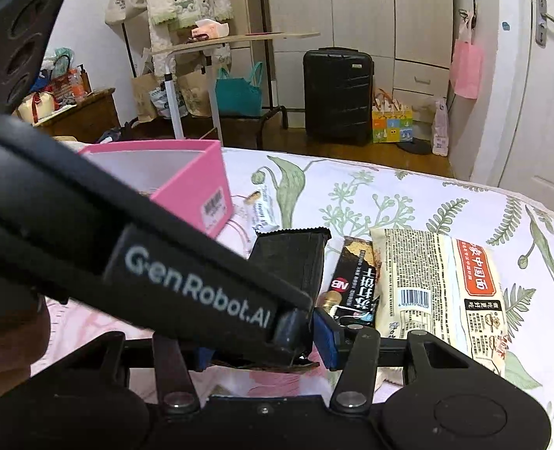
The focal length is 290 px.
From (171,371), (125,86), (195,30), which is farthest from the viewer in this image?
(125,86)

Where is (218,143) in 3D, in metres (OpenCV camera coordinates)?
(-0.069, -0.098, 0.332)

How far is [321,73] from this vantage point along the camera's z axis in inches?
53.34

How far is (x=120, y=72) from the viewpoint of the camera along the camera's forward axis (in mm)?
1562

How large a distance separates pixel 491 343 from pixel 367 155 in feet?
4.679

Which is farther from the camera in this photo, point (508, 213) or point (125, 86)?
point (125, 86)

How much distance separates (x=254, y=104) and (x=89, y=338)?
60.68 inches

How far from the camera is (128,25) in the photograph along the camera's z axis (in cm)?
142.0

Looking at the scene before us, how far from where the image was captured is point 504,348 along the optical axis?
0.179 metres

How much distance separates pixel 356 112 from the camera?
1448mm

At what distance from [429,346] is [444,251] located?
0.210 meters

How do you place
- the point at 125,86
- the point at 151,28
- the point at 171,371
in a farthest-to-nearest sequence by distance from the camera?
1. the point at 125,86
2. the point at 151,28
3. the point at 171,371

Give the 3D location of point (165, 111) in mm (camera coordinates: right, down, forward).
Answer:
(-686, -726, 1638)

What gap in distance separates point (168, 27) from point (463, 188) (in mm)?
1495

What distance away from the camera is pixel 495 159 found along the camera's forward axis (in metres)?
0.965

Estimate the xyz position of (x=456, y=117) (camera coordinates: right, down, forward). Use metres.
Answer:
(0.967, -0.596, 1.282)

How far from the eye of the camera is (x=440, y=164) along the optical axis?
4.649 ft

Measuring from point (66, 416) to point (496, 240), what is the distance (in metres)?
0.440

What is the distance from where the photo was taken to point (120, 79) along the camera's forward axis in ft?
5.164

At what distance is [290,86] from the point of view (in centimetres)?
161.5

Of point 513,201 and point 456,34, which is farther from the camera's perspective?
point 456,34

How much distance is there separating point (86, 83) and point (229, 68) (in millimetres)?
918

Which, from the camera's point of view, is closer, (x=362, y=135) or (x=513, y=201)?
(x=513, y=201)
